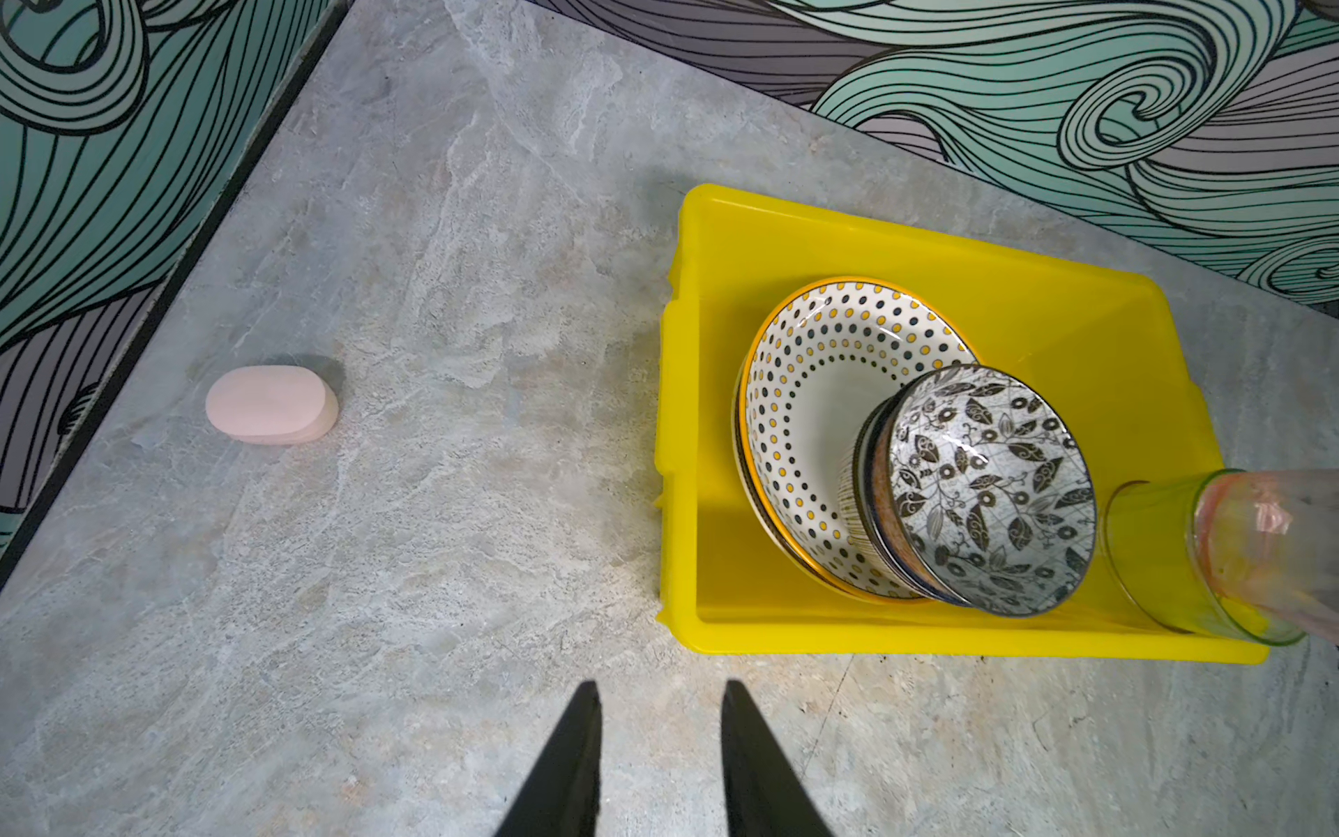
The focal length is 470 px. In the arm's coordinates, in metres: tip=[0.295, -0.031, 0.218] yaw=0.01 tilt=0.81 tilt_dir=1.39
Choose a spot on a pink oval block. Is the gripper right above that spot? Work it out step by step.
Pink oval block: pixel (272, 405)
Spot straight below the gripper: (589, 634)
Offset right in the picture: about -0.185 m
Offset up in the picture: about 0.118 m
Picture right, in the arm's axes = (cos(yaw), sin(yaw)) = (cos(0.01), sin(0.01)) = (1.000, 0.010)
Picture up, in the arm's axes = (-sin(yaw), cos(yaw)) = (-0.010, 1.000)
Move = offset right * picture right + offset up * picture up = -0.185 * (1.000, 0.010) + 0.118 * (-0.010, 1.000) = (-0.186, 0.116) m
Target = tip + move = (0.295, -0.031) + (-0.186, 0.116) = (0.109, 0.085) m
Distance to move = sqrt((-0.186)^2 + 0.116^2) = 0.219 m
Lined up (within 0.02 m)? 0.219 >= 0.02, so no
